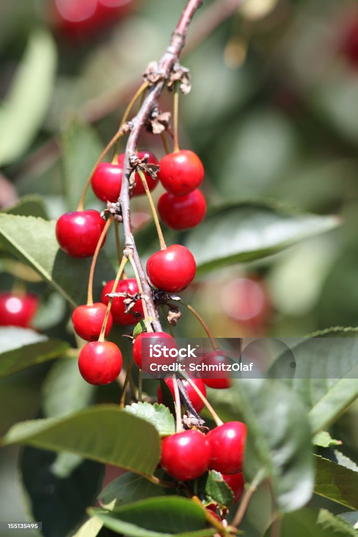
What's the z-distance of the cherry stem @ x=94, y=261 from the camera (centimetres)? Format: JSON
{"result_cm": 35.0}

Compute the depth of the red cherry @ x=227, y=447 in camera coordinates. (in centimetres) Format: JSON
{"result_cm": 31.1}

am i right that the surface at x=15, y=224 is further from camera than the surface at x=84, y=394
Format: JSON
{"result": false}

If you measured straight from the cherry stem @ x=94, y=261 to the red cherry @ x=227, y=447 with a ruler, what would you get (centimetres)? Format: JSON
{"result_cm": 9.0}

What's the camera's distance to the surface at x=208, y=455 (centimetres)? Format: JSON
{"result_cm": 31.0}

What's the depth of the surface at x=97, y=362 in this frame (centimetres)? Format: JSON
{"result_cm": 33.2}

